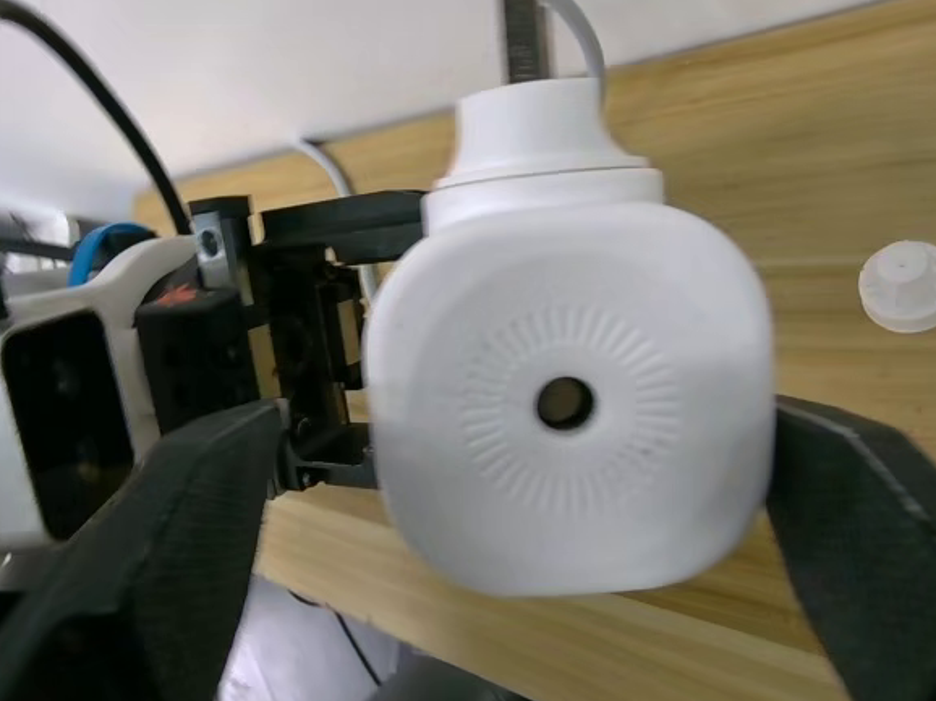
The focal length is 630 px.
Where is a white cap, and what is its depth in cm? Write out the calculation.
Pixel: (909, 284)
Opposite edges: (910, 240), (910, 332)
Size in the image = 332 − 240 = 92 px
Actual size ≈ 3.2 cm
Depth = focal length × actual size / size in the image = 630 × 3.2 / 92 = 21.9 cm
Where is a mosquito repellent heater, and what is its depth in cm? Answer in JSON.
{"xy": [570, 408], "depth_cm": 8.7}
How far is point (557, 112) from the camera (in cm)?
8.6
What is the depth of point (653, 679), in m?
0.247
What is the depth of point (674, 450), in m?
0.084
